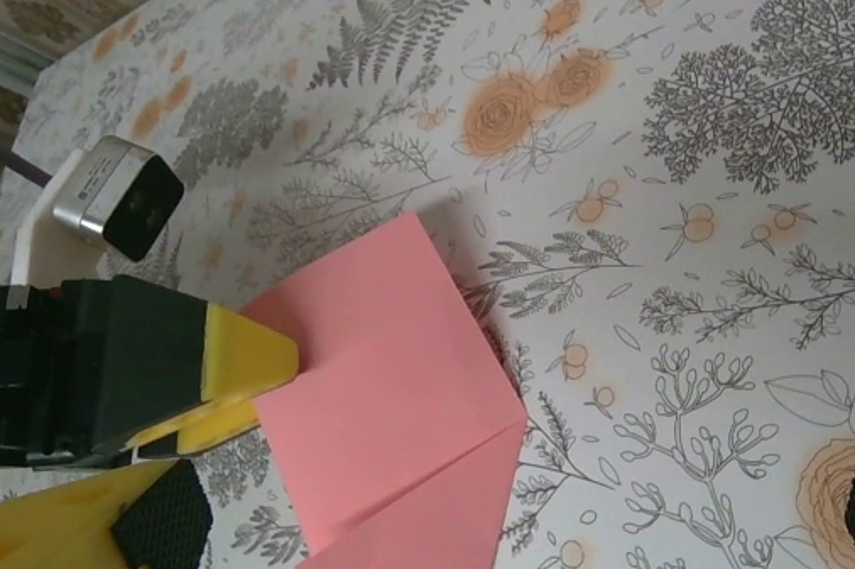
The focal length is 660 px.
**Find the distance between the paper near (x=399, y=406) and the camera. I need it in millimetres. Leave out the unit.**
257

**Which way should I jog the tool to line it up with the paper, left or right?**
left

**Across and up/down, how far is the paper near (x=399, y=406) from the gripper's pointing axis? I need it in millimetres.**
48 to the left / 97 down

